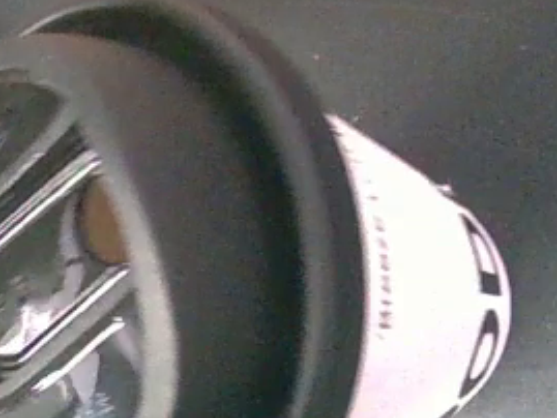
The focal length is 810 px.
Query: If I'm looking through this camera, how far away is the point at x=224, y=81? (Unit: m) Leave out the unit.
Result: 0.105
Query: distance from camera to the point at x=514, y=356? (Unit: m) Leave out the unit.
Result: 0.193
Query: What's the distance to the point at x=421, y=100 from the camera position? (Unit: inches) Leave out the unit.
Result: 8.4
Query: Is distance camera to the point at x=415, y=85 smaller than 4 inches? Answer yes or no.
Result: No
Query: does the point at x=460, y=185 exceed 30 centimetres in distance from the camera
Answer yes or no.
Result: No
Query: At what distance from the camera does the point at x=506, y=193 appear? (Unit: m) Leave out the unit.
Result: 0.200
